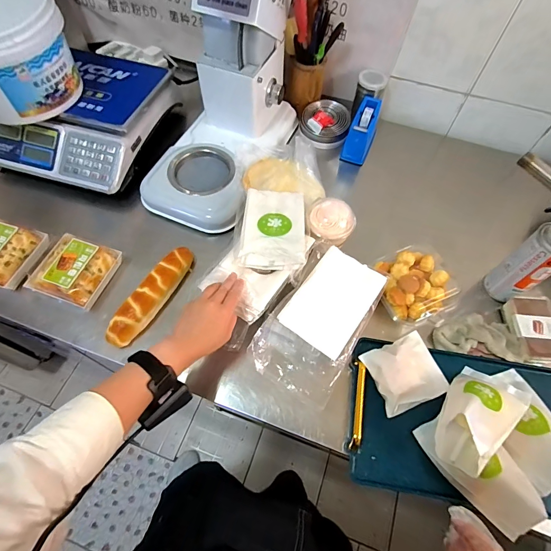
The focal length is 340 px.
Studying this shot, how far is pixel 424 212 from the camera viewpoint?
0.890 metres

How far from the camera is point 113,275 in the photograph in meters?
0.637

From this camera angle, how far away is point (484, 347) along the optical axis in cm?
56.2

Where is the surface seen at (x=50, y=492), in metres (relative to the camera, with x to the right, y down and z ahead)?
(-0.199, 0.191, 0.303)

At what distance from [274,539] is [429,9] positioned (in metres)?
0.941

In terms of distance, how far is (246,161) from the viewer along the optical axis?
0.726 meters

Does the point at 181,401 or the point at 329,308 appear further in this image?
the point at 329,308

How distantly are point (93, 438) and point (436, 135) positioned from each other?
0.947 metres

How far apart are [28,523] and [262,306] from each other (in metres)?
0.347

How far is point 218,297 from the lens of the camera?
0.492 m

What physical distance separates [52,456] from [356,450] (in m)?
0.386

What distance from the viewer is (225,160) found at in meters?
0.723

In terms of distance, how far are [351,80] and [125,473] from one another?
1.364m

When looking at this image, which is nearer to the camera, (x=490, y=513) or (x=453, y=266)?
(x=490, y=513)

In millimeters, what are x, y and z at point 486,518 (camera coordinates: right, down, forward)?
(279, 321, 447)

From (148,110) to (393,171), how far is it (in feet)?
2.046

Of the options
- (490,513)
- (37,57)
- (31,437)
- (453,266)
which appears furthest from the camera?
(453,266)

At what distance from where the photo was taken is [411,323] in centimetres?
59.0

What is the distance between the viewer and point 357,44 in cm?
76.1

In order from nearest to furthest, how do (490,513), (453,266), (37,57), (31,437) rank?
(31,437) → (490,513) → (37,57) → (453,266)

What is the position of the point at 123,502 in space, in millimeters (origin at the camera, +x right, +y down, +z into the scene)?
(-490, 733, 1107)

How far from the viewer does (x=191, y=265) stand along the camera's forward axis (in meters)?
0.651

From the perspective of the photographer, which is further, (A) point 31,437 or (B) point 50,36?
(B) point 50,36
